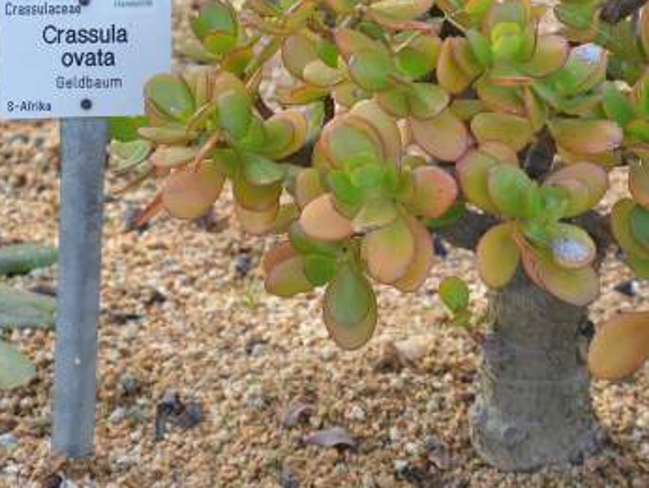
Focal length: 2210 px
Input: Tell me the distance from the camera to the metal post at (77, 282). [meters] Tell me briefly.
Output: 1.33 m.
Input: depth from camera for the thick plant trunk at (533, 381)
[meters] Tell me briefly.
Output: Approximately 1.33 m.
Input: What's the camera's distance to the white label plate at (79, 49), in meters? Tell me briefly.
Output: Roughly 1.28 m.
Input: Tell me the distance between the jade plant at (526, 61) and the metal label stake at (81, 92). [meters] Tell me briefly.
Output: Approximately 0.30 m.
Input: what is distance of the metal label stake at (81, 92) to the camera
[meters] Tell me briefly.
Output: Its depth is about 1.29 m.
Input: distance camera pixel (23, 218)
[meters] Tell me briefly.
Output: 1.63 m, roughly.
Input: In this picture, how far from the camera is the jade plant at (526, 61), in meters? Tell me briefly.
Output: Looks like 1.12 m.
